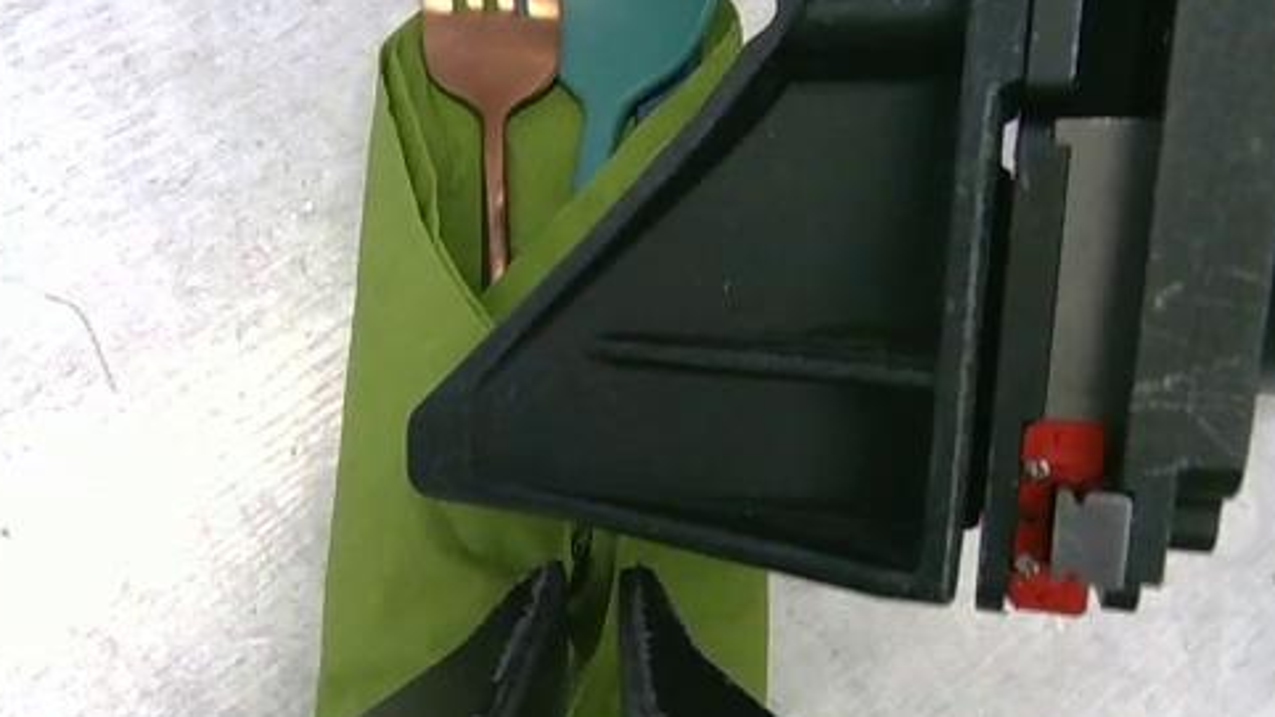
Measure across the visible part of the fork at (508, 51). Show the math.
Actual size ≈ 2.6 cm
Edge pixels: (424, 51), (559, 51)
Size in the image = 559 − 424 = 135 px
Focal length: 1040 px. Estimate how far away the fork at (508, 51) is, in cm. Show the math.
Distance = focal length × actual size ÷ size in the image = 1040 × 2.6 ÷ 135 = 20.0 cm
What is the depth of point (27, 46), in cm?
18.6
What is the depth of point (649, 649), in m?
0.107
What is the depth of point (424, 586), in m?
0.177
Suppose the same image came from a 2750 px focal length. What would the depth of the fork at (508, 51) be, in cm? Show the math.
Distance = focal length × actual size ÷ size in the image = 2750 × 2.6 ÷ 135 = 53.0 cm
